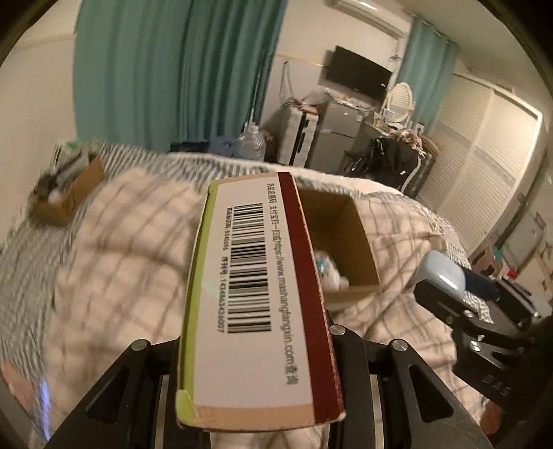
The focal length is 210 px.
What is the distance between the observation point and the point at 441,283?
109 mm

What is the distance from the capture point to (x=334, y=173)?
82.82 inches

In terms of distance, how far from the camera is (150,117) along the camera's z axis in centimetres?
128.6

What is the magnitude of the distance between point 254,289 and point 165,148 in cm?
218.9

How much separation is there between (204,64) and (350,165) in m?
1.742

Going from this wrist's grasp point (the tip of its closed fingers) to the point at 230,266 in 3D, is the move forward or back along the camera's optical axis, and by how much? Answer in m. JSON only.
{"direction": "back", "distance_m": 0.051}

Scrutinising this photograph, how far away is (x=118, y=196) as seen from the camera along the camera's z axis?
12.37 inches

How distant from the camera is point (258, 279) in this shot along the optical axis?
0.243 ft

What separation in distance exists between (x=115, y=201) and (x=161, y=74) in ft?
5.408

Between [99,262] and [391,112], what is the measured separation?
8.866 feet

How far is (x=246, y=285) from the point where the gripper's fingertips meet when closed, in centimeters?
6.1

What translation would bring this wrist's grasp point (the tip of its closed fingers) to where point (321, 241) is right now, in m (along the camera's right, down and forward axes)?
(0.106, -0.023, 0.288)

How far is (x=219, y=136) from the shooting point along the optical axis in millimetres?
2107

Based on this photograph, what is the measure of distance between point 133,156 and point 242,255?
0.640 metres

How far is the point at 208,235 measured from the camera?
92 mm

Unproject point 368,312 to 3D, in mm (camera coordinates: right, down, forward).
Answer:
(160, 123, 300)

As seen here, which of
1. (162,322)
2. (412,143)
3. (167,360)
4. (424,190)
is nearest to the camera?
(167,360)

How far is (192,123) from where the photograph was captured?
199.1 centimetres

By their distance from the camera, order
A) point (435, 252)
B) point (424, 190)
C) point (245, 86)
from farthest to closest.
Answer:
point (424, 190) → point (245, 86) → point (435, 252)

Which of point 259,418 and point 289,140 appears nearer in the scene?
point 259,418

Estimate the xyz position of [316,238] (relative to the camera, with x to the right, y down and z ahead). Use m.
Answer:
(0.097, 0.005, 0.422)

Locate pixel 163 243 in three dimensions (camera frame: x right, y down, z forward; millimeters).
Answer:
(-155, 11, 290)

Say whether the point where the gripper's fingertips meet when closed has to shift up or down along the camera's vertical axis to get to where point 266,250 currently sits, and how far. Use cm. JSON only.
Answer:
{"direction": "up", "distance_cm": 2.9}

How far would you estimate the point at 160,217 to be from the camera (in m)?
0.322

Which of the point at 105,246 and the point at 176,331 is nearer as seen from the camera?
the point at 176,331

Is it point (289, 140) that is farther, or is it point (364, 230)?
point (289, 140)

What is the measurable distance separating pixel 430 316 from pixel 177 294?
39.1cm
